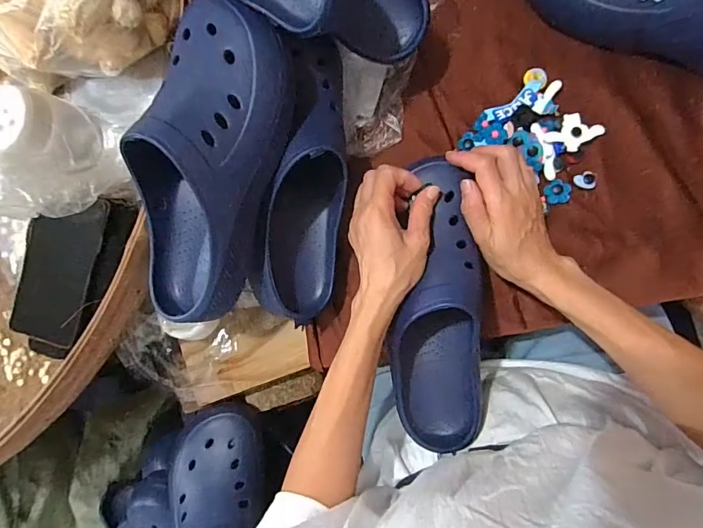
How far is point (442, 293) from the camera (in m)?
0.39
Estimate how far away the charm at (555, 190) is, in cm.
45.6
